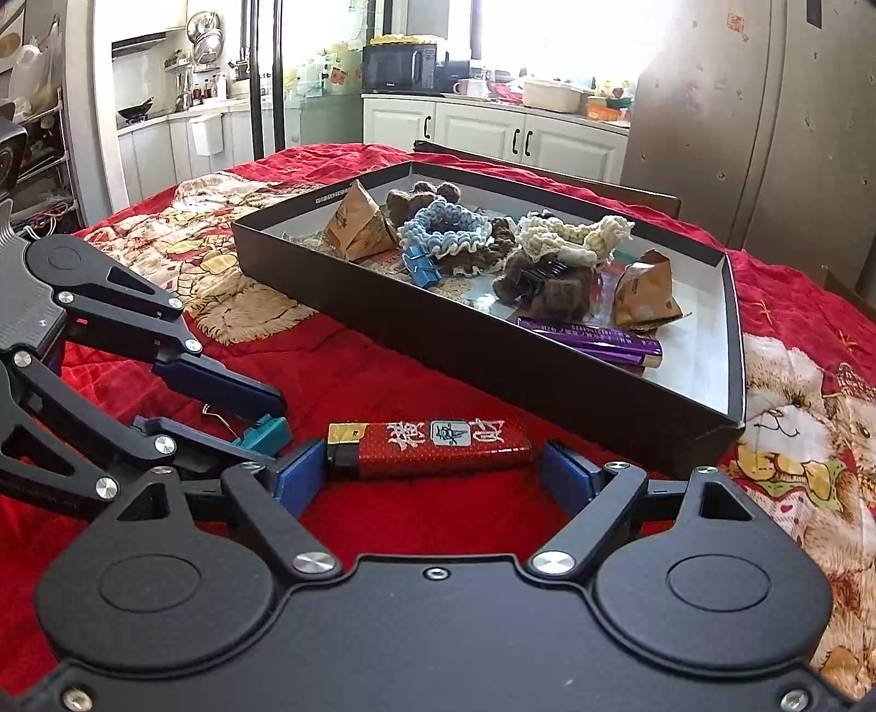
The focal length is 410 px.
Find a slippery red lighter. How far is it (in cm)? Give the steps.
Pixel: (432, 448)
Endpoints: (429, 420), (431, 475)
Apparent size = sqrt((431 - 429)^2 + (475 - 420)^2) = 55 px
Actual size: about 2.2 cm
Depth = focal length * actual size / apparent size = 410 * 2.2 / 55 = 16.4 cm
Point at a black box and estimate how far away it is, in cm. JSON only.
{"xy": [493, 350], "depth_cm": 17.3}
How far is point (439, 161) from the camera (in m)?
0.532
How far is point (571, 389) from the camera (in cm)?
15.9
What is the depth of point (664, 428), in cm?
14.1
